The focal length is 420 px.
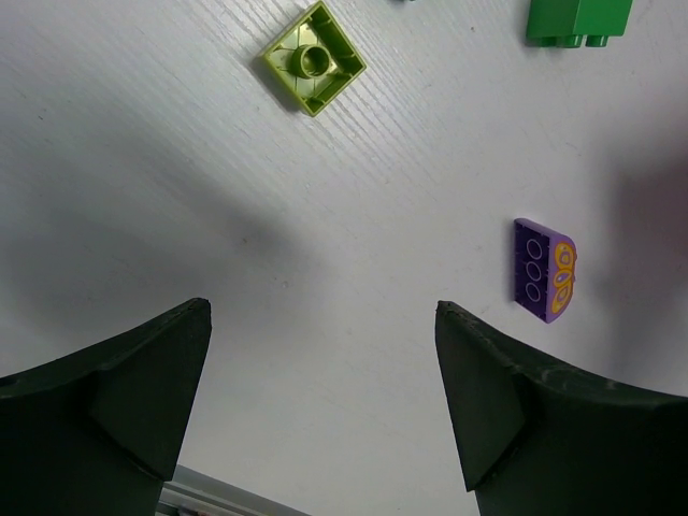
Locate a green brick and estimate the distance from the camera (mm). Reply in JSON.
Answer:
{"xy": [577, 22], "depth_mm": 192}

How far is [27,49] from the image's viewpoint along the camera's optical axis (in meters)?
0.159

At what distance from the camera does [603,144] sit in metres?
0.265

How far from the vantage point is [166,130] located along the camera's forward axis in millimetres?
184

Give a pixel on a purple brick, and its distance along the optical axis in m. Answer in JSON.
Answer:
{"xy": [545, 270], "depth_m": 0.255}

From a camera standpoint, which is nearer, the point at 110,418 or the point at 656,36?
the point at 110,418

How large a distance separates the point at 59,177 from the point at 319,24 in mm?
128

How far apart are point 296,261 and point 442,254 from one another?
0.301 feet

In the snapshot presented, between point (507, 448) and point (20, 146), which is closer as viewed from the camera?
point (507, 448)

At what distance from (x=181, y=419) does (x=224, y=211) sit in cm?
11.0

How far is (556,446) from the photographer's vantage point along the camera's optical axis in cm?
6.7

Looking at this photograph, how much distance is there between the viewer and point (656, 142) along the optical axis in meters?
0.278

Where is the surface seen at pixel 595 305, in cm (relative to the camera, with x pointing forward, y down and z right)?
(32.5, 3.4, 20.2)

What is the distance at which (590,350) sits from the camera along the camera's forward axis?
347 millimetres

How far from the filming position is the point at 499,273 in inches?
11.04

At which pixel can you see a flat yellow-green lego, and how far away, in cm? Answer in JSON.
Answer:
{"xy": [313, 59], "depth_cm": 18.2}

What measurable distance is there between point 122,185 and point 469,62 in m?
0.180

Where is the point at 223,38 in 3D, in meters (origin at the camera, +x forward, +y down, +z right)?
(0.177, -0.095, -0.048)

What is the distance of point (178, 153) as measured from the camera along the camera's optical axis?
190mm

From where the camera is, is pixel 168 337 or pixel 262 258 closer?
pixel 168 337
